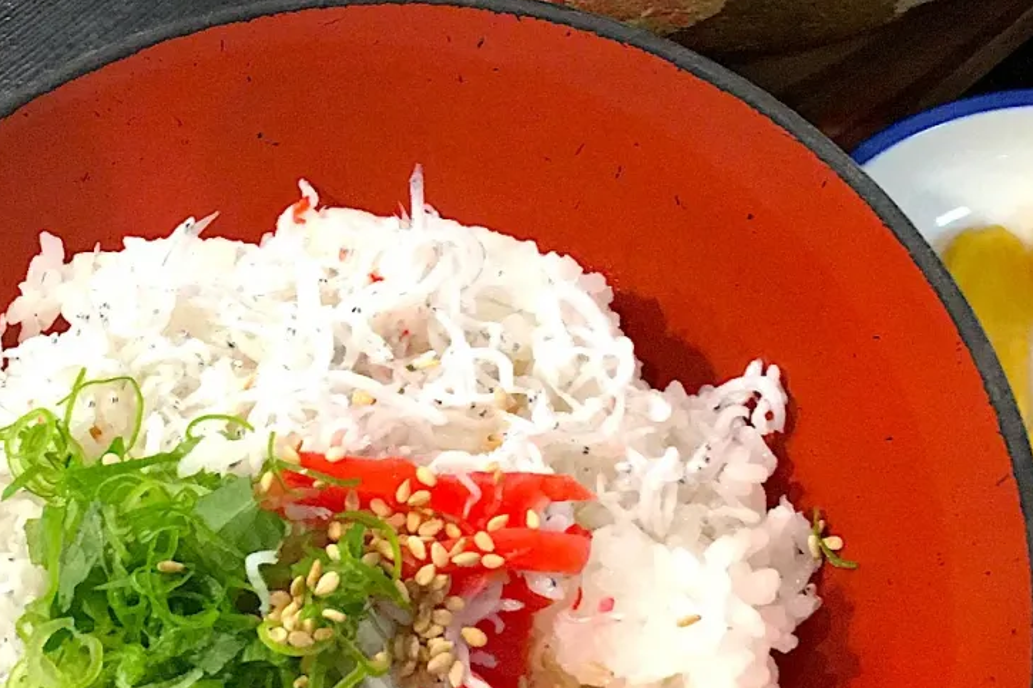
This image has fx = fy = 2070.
Looking at the yellow pickled radish seen at [1000, 296] and the chopped green onion garnish seen at [173, 641], what sits nearer the lens is the chopped green onion garnish.
The segment joining the yellow pickled radish seen at [1000, 296] and the chopped green onion garnish seen at [173, 641] has a length of 131 millimeters.
